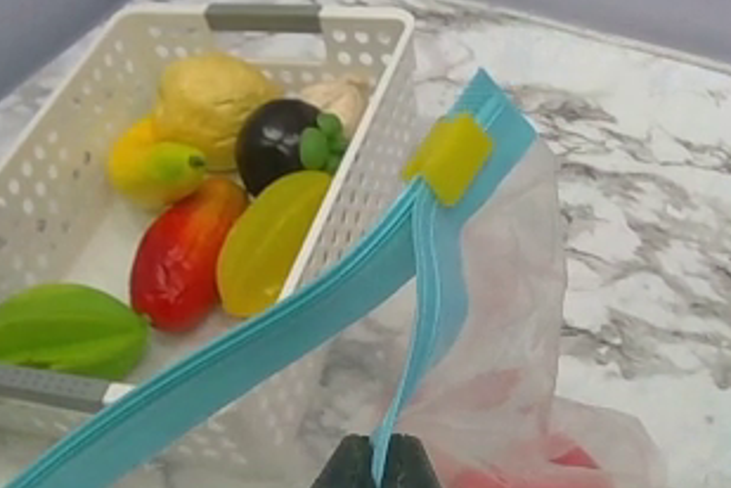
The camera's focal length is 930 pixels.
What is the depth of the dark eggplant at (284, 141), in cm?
54.6
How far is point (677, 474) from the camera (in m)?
0.43
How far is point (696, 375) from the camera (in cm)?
46.7
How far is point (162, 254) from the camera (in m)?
0.51
